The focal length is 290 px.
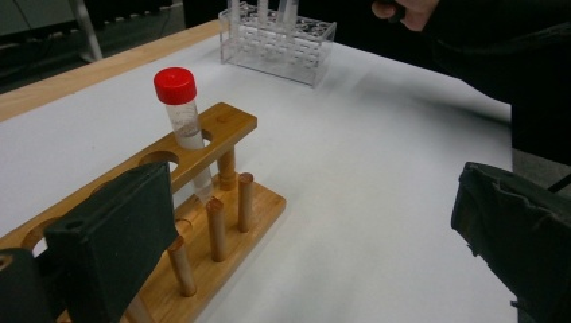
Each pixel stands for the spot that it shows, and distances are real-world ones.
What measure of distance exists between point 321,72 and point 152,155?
0.318m

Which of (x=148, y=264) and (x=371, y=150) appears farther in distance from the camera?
(x=371, y=150)

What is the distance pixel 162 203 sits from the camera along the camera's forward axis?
78 mm

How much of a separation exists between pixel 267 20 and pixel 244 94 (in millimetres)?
139

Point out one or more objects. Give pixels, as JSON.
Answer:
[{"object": "clear rack", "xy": [280, 42]}, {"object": "wooden rack", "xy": [202, 222]}]

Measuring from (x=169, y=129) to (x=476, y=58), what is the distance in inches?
14.58

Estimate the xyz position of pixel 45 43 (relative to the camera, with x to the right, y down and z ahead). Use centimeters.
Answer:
(-145.2, -71.6, 175.3)

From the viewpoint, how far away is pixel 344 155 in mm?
325

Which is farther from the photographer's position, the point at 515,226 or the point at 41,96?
the point at 41,96

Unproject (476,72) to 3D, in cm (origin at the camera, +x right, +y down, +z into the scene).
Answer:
(23.7, -11.2, 36.1)

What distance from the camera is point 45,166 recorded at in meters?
0.272

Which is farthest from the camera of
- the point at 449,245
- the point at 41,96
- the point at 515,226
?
the point at 41,96

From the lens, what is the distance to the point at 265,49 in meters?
0.428

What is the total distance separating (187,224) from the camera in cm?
22.4

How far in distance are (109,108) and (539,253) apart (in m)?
0.396

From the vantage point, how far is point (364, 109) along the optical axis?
400mm

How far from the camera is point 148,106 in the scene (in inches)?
14.05

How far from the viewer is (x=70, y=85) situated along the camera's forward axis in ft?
1.346
